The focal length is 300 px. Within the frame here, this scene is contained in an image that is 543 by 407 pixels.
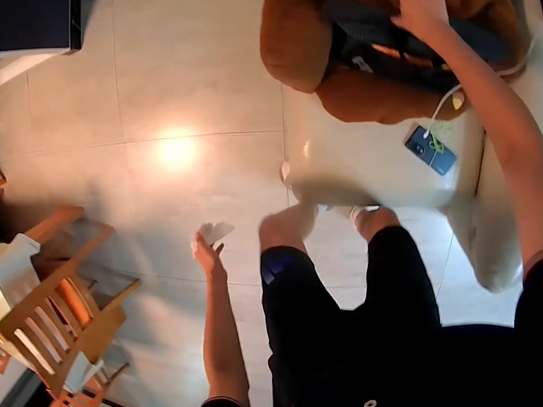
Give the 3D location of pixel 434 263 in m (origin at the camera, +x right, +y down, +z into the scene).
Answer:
(0.788, 0.300, 1.270)

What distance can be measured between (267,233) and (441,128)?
0.57 m

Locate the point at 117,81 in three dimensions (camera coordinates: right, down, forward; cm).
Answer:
(-75.1, -58.3, 121.5)

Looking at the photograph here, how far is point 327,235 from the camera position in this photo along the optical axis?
4.150 ft

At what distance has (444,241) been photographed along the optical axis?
122.6 centimetres

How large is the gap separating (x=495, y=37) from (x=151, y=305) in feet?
6.79

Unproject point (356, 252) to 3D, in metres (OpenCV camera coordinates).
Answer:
(0.392, 0.229, 1.330)

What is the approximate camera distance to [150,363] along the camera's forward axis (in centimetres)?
209.4

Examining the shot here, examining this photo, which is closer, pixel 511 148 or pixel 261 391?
pixel 511 148

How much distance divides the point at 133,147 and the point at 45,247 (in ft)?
3.28

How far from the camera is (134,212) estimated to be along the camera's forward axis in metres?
1.47

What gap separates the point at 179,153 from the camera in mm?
1287

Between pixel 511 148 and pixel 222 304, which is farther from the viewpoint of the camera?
pixel 222 304

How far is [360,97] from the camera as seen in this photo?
27.22 inches

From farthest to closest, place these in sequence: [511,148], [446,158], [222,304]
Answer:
[446,158]
[222,304]
[511,148]

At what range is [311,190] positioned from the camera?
94.7 centimetres

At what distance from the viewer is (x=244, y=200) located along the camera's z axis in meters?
1.31

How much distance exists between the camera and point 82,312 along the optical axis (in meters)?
1.26

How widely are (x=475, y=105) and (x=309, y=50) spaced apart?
0.37 metres

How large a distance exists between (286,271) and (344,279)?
791 mm

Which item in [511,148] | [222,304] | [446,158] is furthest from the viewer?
[446,158]

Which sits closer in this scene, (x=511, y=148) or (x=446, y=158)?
(x=511, y=148)

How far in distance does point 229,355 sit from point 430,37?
660 mm
